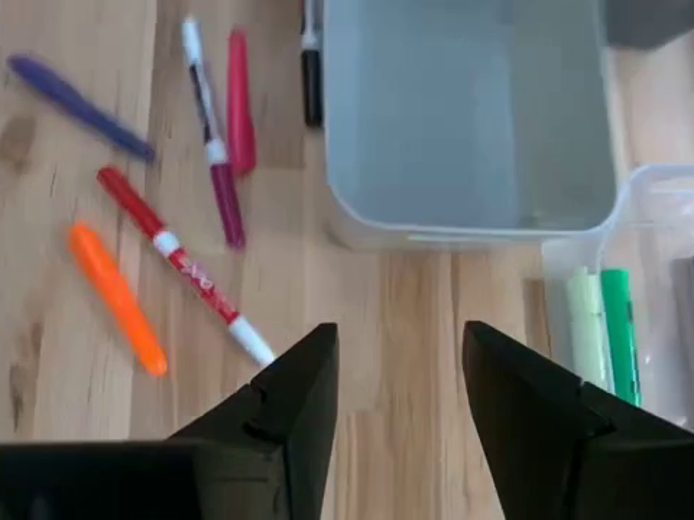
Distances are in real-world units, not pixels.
How far is it from pixel [499, 322] over to pixel [122, 26]? Reply in plain English.
=> 0.279 metres or so.
How much distance separates the camera from pixel [83, 136]? Reply in plain English.
=> Roughly 0.257 metres.
delta depth pixel [544, 340] vs pixel [36, 374]? Reply in plain English.
=> My estimate is 0.046 metres.
How far is pixel [499, 322] from where the picture was taken? Reply in plain English.
=> Maybe 0.278 metres.
